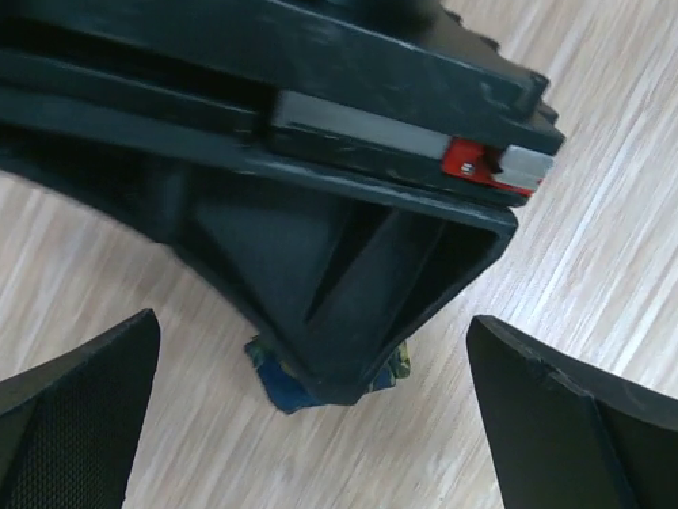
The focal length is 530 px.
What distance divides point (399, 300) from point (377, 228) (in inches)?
1.06

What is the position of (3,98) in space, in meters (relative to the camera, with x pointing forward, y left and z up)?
(0.070, 0.045, 0.021)

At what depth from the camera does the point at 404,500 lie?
188mm

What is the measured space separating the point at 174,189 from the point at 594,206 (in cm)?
14.8

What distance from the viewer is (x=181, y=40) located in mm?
64

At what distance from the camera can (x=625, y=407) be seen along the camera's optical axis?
8.1 cm

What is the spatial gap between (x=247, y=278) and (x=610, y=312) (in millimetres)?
135

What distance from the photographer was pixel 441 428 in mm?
187

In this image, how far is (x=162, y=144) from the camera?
77 millimetres

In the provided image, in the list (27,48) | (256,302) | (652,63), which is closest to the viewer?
(27,48)

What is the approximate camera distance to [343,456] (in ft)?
0.615

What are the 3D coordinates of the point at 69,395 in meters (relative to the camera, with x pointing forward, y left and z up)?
(0.094, 0.048, -0.025)

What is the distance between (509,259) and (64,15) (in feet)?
0.507

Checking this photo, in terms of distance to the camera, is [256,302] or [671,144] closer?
[256,302]

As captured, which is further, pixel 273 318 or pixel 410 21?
pixel 273 318

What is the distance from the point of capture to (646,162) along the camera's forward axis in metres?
0.181

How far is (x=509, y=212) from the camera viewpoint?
0.323 ft

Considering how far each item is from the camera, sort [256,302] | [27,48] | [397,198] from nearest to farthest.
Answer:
[27,48] → [397,198] → [256,302]

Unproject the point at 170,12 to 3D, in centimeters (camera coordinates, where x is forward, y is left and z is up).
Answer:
(6.2, 2.0, 2.8)

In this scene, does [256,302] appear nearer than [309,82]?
No

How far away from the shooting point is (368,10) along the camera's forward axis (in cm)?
7.5

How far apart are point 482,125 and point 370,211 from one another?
0.098 ft

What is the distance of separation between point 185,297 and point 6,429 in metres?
0.111
